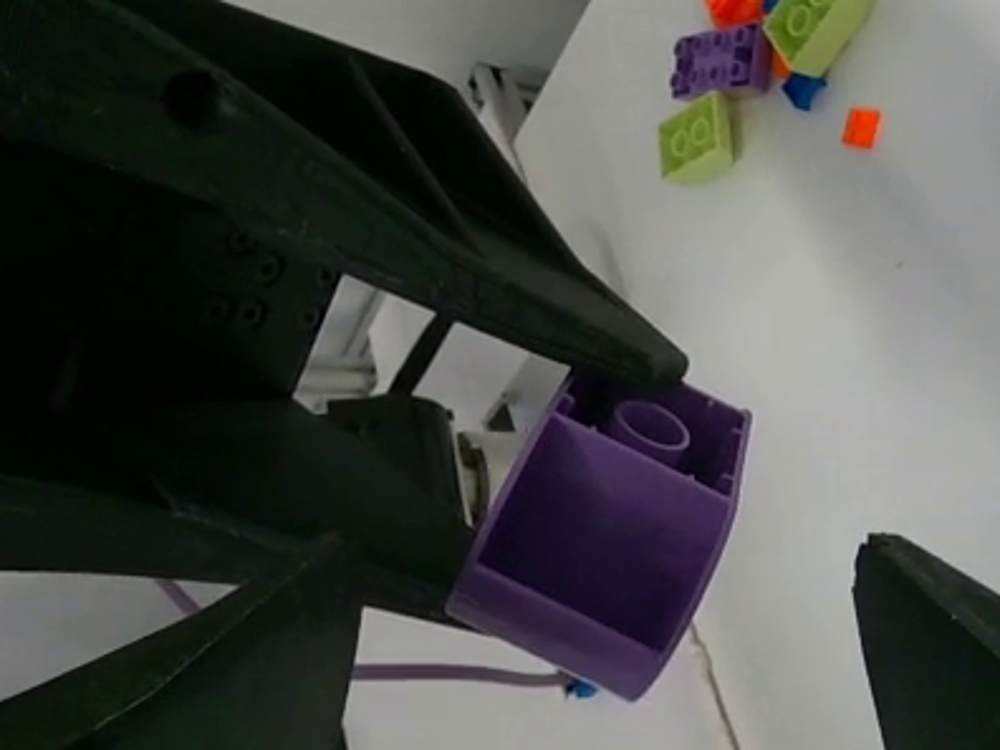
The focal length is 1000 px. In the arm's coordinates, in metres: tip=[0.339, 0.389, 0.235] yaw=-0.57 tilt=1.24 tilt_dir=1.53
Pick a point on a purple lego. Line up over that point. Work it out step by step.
Purple lego: pixel (594, 556)
Where the gripper would land: (608, 550)
Offset right in the picture ≈ 0.004 m
Offset up in the picture ≈ -0.001 m
Picture right, in the arm's axes = (cos(yaw), sin(yaw)) = (cos(-0.57), sin(-0.57)) = (0.842, -0.540)
Picture up, in the arm's axes = (-sin(yaw), cos(yaw)) = (0.540, 0.842)
Move = offset right × picture right + offset up × picture up = 0.004 × (0.842, -0.540) + (-0.001) × (0.540, 0.842) = (0.003, -0.003) m
New position = tip + move = (0.339, 0.389) + (0.003, -0.003) = (0.342, 0.386) m
Distance to move = √(0.003² + (-0.003)²) = 0.004 m
Lined up before the move (within 0.02 m)? 0.004 < 0.02, so yes
